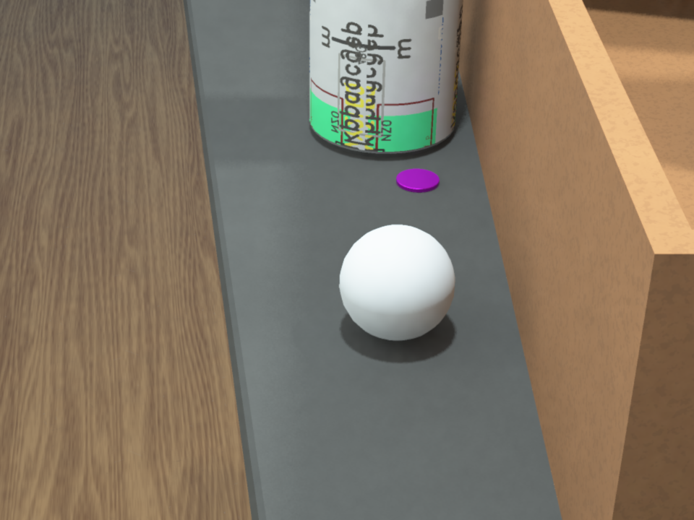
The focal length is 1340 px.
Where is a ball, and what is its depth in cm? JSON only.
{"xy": [397, 282], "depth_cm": 44.2}
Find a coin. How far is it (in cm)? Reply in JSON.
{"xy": [417, 180], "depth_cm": 56.4}
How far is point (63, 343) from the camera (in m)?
2.04
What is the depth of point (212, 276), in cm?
221.2
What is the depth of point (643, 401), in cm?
30.7
